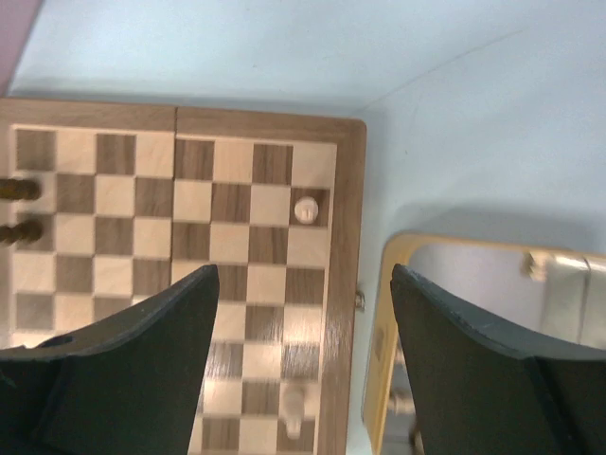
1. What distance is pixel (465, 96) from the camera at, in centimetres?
30.3 centimetres
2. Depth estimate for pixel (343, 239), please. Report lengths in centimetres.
28.4 centimetres
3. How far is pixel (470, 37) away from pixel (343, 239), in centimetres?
19.6 centimetres
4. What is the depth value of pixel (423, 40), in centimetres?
29.9 centimetres
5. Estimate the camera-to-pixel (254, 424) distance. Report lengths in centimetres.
29.2 centimetres
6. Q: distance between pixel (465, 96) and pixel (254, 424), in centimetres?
31.5 centimetres
